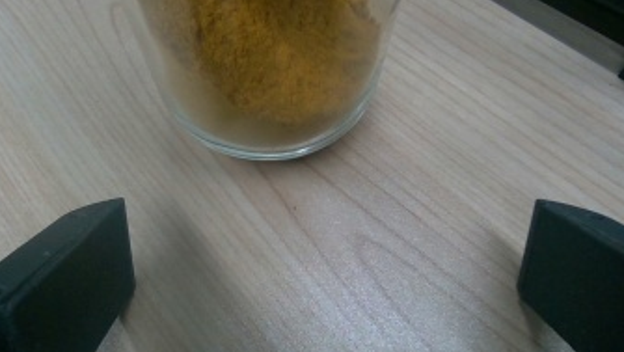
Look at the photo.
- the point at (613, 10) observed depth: 0.139m
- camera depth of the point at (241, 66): 0.083m
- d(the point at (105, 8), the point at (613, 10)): 0.176m
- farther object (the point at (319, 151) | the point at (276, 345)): the point at (319, 151)
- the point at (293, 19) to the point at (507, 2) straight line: 0.116m
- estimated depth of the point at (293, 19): 0.076m
